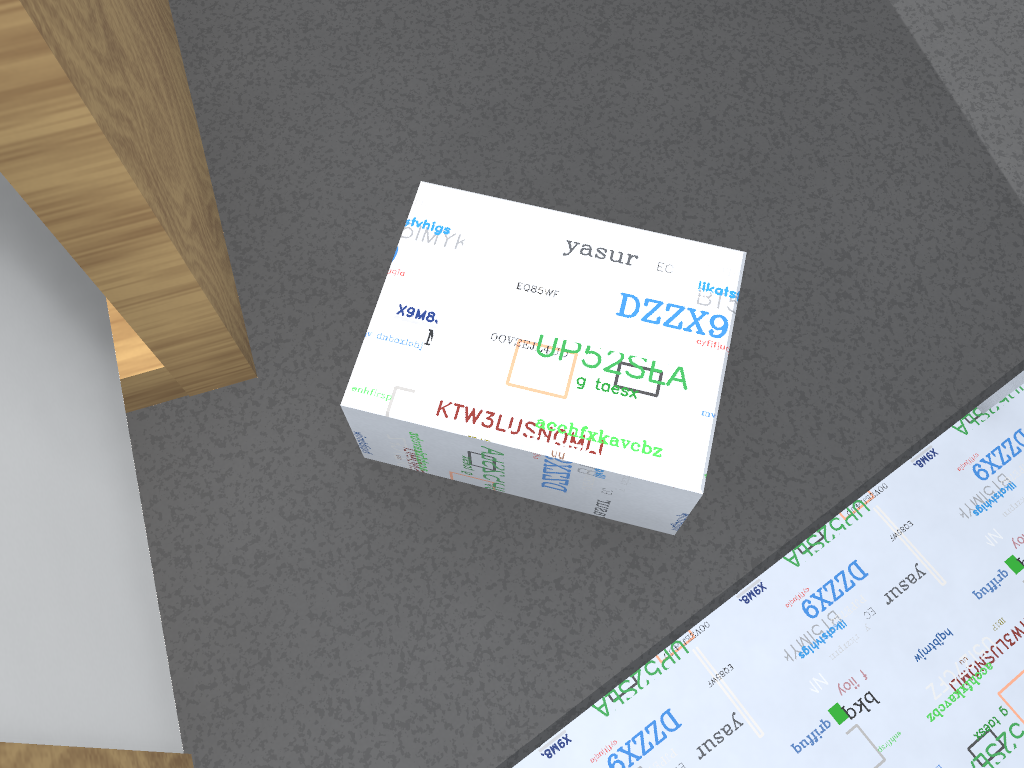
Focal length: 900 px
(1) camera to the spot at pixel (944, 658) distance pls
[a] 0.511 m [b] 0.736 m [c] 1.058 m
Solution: [c]
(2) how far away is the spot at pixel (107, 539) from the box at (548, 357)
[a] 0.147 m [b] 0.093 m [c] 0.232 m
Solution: [b]
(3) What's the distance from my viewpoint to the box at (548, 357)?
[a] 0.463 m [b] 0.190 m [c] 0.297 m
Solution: [b]
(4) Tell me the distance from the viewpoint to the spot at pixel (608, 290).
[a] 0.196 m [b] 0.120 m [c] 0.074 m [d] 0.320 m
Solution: [a]
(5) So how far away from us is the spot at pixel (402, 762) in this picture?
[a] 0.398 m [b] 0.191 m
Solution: [b]
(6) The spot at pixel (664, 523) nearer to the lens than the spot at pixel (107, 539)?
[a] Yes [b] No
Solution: [b]
